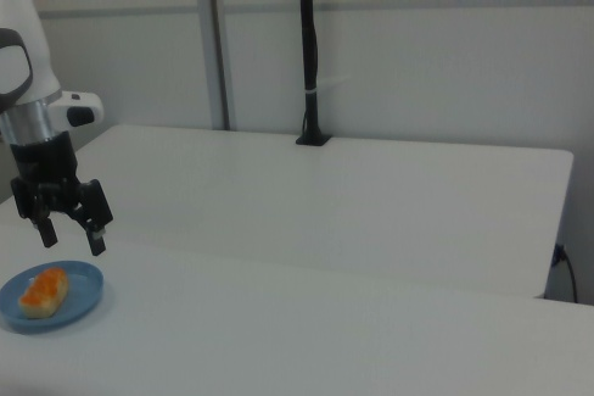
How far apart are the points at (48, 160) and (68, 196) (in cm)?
5.7
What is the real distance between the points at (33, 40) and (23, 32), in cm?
1.6
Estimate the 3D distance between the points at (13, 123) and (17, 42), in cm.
10.3
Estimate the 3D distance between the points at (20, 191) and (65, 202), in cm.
8.6
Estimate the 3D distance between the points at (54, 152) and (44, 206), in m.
0.098
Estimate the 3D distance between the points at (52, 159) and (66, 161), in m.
0.019
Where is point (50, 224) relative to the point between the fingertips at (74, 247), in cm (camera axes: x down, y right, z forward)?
-3.3, -3.7, 1.5
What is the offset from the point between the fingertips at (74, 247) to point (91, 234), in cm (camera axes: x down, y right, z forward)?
-1.5, 3.1, -4.8
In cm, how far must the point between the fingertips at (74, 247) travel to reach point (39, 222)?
6.1
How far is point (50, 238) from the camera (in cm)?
104.2
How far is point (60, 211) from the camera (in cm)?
97.9
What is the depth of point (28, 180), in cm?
93.8
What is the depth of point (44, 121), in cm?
89.2
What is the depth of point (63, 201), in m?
0.957
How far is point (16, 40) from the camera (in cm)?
82.0
